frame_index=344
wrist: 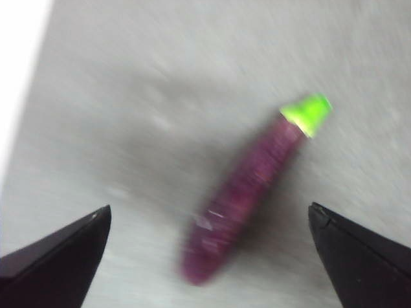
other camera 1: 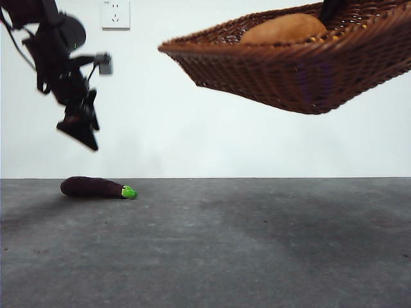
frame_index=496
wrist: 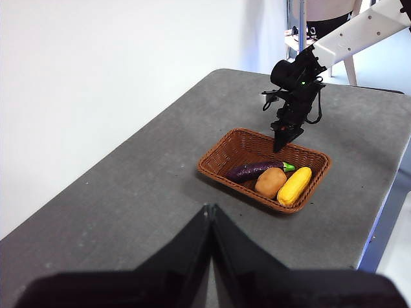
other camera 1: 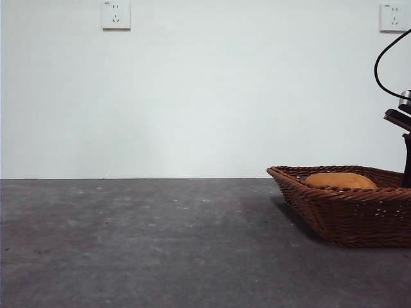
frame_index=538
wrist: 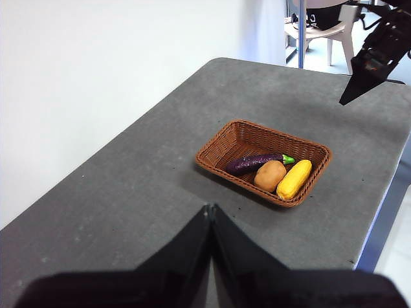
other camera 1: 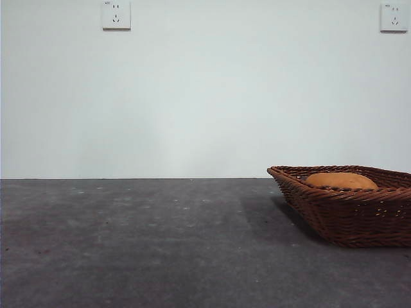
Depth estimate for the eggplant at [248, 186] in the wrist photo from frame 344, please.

22.6cm.

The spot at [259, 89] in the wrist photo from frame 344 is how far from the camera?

25.7cm.

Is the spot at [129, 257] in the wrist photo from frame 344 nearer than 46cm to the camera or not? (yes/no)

Yes.

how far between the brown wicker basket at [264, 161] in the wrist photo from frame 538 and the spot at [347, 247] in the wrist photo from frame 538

25.3cm.

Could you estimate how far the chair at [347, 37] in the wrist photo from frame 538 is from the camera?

174.8cm.

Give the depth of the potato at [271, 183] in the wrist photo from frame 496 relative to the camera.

67.0cm.

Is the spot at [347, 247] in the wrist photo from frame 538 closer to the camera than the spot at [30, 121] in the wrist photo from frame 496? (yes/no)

Yes.

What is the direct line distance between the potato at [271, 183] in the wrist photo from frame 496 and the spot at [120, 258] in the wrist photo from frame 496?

38.1cm.

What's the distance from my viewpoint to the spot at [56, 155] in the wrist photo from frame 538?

84.1cm.

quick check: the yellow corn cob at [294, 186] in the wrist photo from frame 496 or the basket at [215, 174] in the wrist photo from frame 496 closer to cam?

The yellow corn cob.

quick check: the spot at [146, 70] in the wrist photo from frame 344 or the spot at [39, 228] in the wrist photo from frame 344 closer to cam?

The spot at [146, 70] in the wrist photo from frame 344.

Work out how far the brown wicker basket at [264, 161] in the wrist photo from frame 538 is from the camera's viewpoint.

70.6cm.

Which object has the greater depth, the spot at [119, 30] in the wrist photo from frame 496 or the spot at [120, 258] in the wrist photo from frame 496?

The spot at [119, 30] in the wrist photo from frame 496.

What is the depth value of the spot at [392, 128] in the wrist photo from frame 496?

78.1cm.

